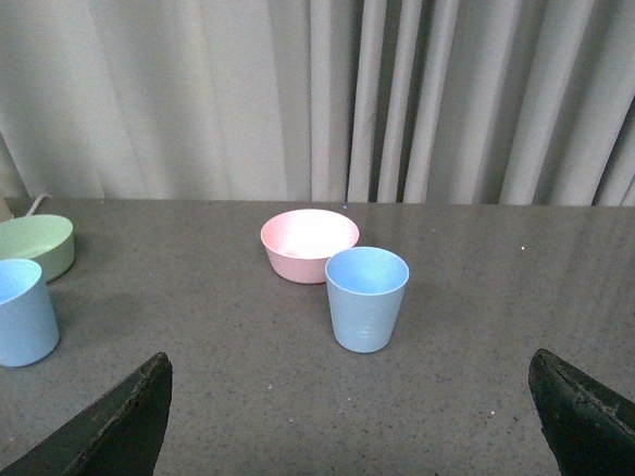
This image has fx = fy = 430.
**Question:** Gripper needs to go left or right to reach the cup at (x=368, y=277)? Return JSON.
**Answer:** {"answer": "right"}

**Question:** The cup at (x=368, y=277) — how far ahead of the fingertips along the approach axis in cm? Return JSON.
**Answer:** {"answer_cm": 29.7}

